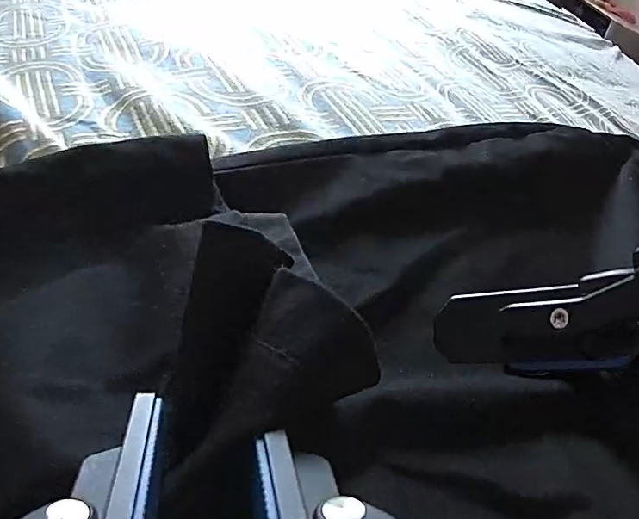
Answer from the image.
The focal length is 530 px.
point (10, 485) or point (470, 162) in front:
point (10, 485)
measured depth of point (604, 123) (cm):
53.6
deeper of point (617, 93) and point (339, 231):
point (617, 93)
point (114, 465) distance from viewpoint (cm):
8.7
